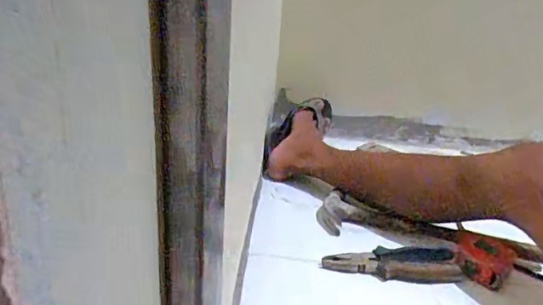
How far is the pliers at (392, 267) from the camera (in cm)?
67.2
